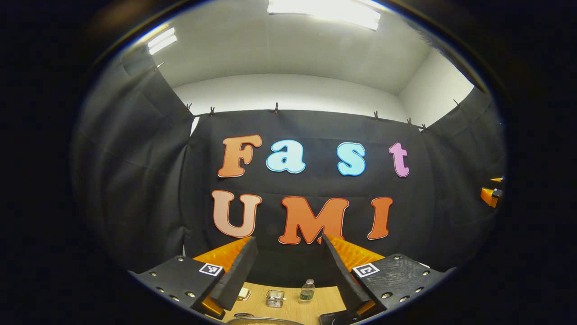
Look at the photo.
- Range to pixel (370, 151)? Answer in centimetres. Answer in a sentence.
- I'd estimate 57.4 centimetres.
- Range to pixel (388, 193)? Answer in centimetres. Answer in a sentence.
- I'd estimate 51.4 centimetres.
- Range to pixel (396, 147)? Answer in centimetres. Answer in a sentence.
- I'd estimate 57.3 centimetres.
- Range to pixel (212, 136)? Answer in centimetres. Answer in a sentence.
- I'd estimate 61.8 centimetres.
- Range to pixel (379, 238)? Answer in centimetres. Answer in a sentence.
- I'd estimate 46.0 centimetres.
- Range to pixel (227, 168)? Answer in centimetres. Answer in a sentence.
- I'd estimate 57.2 centimetres.
- Could you estimate how far pixel (330, 189) is from the camera? Answer in centimetres. Answer in a sentence.
- It's roughly 53.2 centimetres from the lens.
